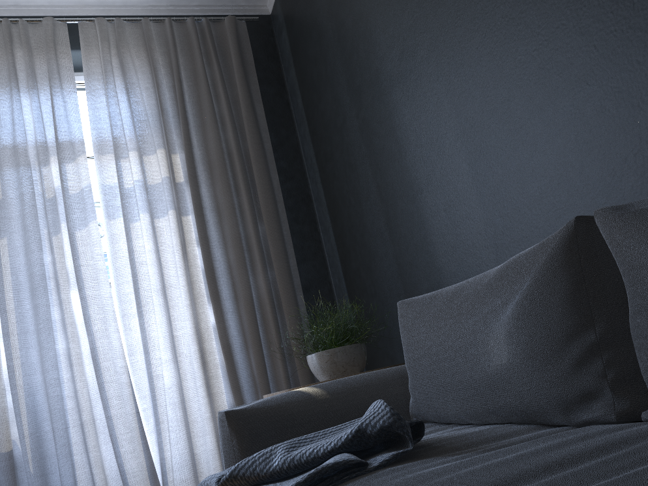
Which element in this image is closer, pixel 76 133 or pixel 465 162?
pixel 465 162

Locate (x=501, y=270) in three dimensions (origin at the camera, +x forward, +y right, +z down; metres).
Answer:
(1.29, 0.40, 0.06)

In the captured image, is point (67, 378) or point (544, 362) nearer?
point (544, 362)

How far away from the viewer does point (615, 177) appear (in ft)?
4.45

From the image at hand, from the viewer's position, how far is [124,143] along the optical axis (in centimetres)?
300

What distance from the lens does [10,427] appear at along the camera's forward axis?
249 centimetres

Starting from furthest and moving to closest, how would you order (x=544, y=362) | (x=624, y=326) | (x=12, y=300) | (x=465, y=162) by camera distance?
1. (x=12, y=300)
2. (x=465, y=162)
3. (x=544, y=362)
4. (x=624, y=326)

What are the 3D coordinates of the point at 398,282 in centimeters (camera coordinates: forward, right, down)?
(252, 33, 17)

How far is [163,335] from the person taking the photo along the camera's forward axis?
2823mm

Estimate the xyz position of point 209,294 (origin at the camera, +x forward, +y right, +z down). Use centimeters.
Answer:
(290, -57, 26)

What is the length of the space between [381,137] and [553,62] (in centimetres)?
105

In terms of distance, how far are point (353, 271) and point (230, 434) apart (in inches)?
57.1

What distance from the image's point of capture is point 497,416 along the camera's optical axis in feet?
4.19

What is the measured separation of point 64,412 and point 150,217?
100 cm

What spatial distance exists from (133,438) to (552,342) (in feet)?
6.87

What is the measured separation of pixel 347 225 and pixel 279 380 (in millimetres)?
861

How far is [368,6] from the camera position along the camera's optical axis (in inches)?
96.1

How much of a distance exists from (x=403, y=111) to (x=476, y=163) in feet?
1.68

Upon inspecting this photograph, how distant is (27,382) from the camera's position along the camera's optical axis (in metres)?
2.56

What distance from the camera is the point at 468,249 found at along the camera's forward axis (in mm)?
1976

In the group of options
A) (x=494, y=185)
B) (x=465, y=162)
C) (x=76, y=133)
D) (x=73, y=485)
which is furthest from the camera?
(x=76, y=133)

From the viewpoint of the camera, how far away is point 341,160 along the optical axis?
2.95 metres

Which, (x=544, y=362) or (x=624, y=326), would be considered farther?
(x=544, y=362)
